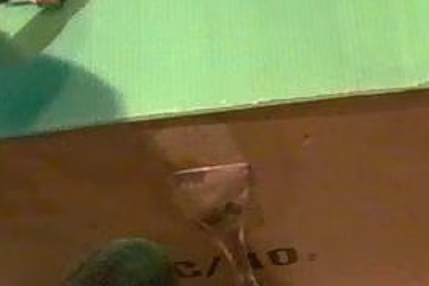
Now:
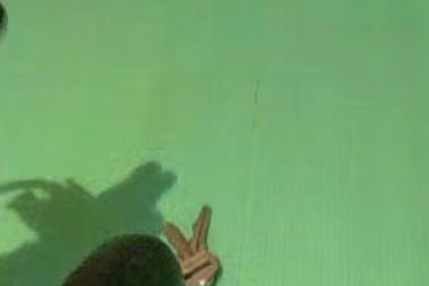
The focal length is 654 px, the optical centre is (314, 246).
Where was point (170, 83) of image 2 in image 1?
out of view
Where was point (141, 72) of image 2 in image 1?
out of view
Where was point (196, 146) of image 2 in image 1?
out of view
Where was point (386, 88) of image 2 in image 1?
out of view
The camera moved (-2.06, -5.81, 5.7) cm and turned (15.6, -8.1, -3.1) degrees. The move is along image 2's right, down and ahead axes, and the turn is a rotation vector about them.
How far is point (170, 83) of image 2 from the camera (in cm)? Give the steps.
Match in image 1: out of view, so can't triangulate
Depth by eye ≈ 38.3 cm
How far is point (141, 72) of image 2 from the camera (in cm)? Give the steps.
Match in image 1: out of view, so can't triangulate
Depth by eye ≈ 39.4 cm
